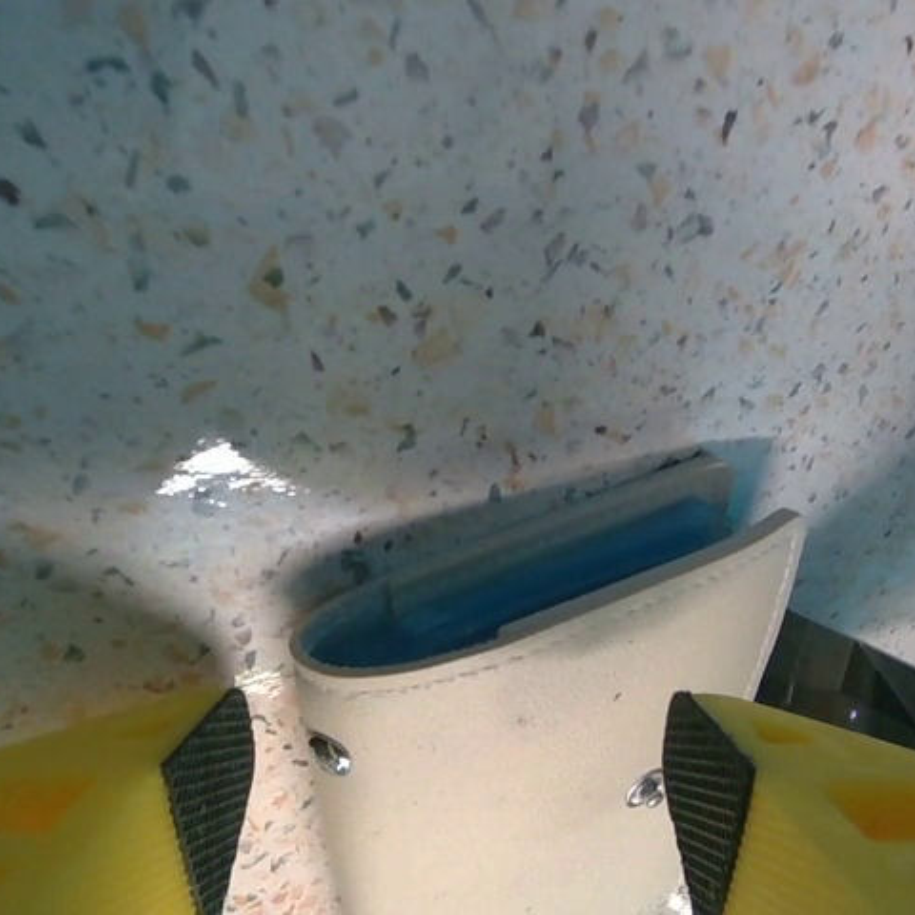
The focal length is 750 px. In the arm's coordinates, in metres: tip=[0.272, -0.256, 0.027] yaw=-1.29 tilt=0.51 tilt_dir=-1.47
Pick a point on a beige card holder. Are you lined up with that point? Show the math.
Beige card holder: pixel (488, 786)
Going straight down, the gripper lands at: (451, 718)
Gap right in the image ~ 0.006 m
Gap up in the image ~ -0.018 m
Image right, in the arm's axes = (cos(yaw), sin(yaw)) = (cos(-1.29), sin(-1.29)) = (0.277, -0.961)
Image up, in the arm's axes = (-sin(yaw), cos(yaw)) = (0.961, 0.277)
Move = gap right * image right + gap up * image up = 0.006 * (0.277, -0.961) + (-0.018) * (0.961, 0.277) = (-0.016, -0.011) m
Goal = tip + move = (0.272, -0.256) + (-0.016, -0.011) = (0.256, -0.267) m
Distance to move = sqrt((-0.016)**2 + (-0.011)**2) = 0.019 m
Lined up (within 0.02 m)? 0.019 < 0.02, so yes
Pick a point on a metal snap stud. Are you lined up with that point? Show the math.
Metal snap stud: pixel (330, 753)
Going straight down, the gripper lands at: (451, 718)
Gap right in the image ~ -0.015 m
Gap up in the image ~ -0.004 m
Image right, in the arm's axes = (cos(yaw), sin(yaw)) = (cos(-1.29), sin(-1.29)) = (0.277, -0.961)
Image up, in the arm's axes = (-sin(yaw), cos(yaw)) = (0.961, 0.277)
Move = gap right * image right + gap up * image up = -0.015 * (0.277, -0.961) + (-0.004) * (0.961, 0.277) = (-0.008, 0.013) m
Goal = tip + move = (0.272, -0.256) + (-0.008, 0.013) = (0.264, -0.243) m
Distance to move = sqrt((-0.008)**2 + 0.013**2) = 0.015 m
Lined up (within 0.02 m)? 0.015 < 0.02, so yes
